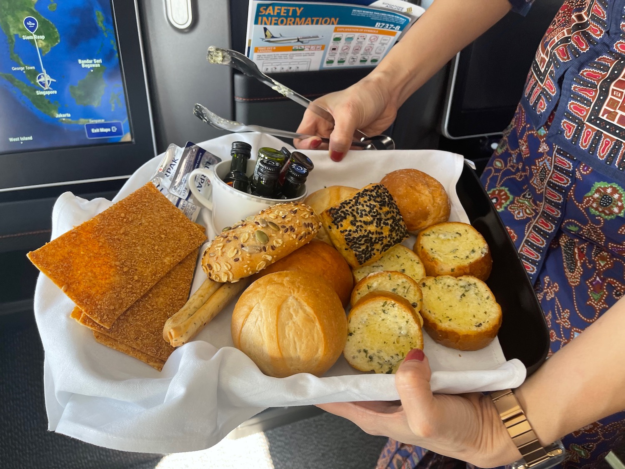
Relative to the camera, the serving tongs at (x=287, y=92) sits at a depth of 57.7 cm.
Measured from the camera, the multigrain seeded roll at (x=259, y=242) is 46.3 cm away.
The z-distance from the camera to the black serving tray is 52.2 cm.
